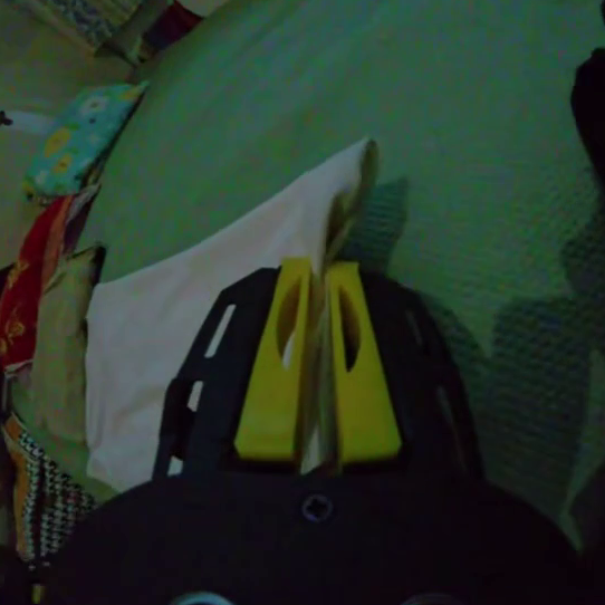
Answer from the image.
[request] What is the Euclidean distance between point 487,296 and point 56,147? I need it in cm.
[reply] 182.3 centimetres
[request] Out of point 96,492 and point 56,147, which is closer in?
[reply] point 96,492
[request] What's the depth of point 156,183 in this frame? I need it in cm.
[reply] 69.3 centimetres
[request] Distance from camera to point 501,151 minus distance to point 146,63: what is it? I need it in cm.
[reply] -147.5 centimetres
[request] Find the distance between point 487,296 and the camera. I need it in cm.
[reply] 22.3 centimetres
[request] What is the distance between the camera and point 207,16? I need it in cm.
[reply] 139.7 centimetres
